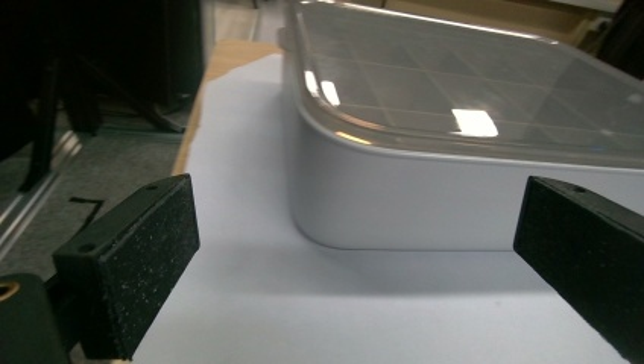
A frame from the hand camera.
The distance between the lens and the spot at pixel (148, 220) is 0.070 meters.
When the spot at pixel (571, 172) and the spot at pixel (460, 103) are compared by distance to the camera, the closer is the spot at pixel (571, 172).
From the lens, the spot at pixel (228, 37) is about 2.240 meters away.
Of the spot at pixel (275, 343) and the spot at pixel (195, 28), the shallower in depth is the spot at pixel (275, 343).
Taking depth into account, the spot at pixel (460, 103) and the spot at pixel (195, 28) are 1.303 meters apart.
